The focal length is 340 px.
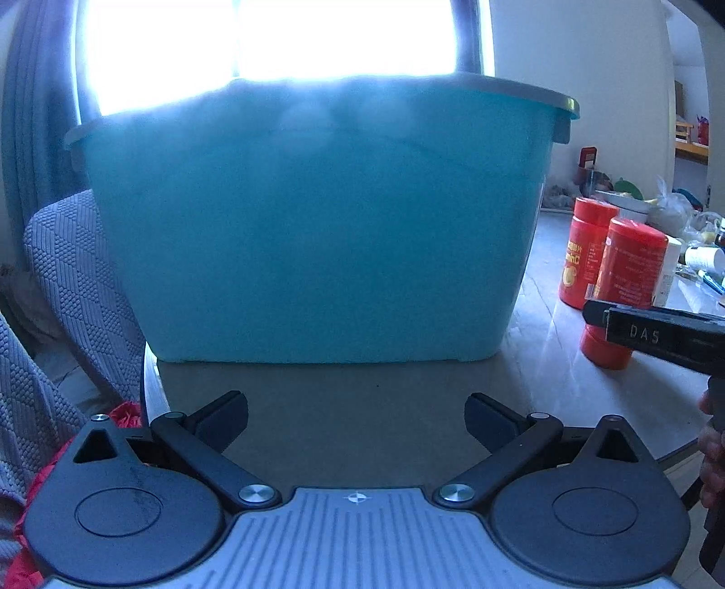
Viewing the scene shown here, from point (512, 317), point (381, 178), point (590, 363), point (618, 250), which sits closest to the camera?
point (381, 178)

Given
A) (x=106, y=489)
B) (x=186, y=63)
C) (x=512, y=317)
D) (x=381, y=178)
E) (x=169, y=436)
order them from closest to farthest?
(x=106, y=489)
(x=169, y=436)
(x=381, y=178)
(x=512, y=317)
(x=186, y=63)

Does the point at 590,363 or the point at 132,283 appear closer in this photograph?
the point at 132,283

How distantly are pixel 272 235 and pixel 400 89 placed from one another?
0.098 metres

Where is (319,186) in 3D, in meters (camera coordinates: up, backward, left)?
(0.061, -0.158, 0.019)

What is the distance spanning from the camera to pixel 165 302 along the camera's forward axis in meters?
0.198

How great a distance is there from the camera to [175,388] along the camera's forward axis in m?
0.211

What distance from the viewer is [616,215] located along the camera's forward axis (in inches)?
9.67

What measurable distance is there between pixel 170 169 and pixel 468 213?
15.8 centimetres

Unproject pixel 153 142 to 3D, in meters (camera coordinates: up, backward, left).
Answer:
(0.089, -0.139, 0.107)

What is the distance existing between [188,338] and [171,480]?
173 mm

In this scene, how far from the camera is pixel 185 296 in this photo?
7.70 inches

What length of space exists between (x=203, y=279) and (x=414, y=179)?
5.16 inches

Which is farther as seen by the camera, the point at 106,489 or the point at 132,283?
the point at 132,283

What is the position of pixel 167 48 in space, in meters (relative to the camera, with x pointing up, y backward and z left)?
(0.872, -0.735, 0.632)

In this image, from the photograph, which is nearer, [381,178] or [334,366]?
[381,178]

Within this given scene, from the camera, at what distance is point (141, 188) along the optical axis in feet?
0.506

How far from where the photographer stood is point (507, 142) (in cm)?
14.3

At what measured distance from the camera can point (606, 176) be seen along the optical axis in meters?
0.764

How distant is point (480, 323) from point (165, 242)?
19.8cm

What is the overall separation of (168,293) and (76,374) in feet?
2.787

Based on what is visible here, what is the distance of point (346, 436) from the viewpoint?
6.98 inches

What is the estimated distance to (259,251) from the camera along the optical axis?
178 millimetres
